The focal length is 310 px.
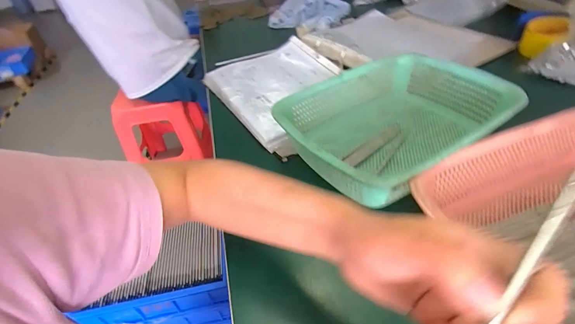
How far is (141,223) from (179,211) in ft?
0.172

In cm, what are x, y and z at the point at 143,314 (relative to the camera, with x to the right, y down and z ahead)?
(-36.6, 38.9, 78.2)

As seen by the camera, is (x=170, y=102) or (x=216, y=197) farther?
(x=170, y=102)

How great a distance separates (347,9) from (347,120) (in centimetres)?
48.2

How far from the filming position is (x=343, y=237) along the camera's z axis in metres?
0.192

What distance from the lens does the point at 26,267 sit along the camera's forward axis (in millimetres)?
172

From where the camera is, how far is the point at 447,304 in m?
0.136

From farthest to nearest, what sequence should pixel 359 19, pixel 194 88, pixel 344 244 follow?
pixel 194 88 → pixel 359 19 → pixel 344 244

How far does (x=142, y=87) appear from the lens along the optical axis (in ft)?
3.378

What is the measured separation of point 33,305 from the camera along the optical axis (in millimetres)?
177

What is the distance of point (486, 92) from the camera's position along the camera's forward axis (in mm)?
436

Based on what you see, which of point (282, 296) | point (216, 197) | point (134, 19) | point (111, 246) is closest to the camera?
point (111, 246)

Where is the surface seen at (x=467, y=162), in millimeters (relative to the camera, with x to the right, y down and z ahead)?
(199, 0, 340)

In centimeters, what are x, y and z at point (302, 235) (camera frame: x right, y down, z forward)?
(1.2, 5.6, 23.7)

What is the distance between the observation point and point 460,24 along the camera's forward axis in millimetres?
806

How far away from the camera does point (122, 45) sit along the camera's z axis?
36.44 inches

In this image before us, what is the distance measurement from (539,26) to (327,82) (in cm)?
47.5

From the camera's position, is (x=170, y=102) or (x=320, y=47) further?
(x=170, y=102)

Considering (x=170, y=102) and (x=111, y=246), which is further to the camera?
(x=170, y=102)

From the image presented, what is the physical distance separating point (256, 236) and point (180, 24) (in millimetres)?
980

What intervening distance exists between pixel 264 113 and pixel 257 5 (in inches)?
24.23

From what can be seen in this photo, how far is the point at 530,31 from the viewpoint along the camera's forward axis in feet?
2.013

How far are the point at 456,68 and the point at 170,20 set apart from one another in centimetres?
89.6
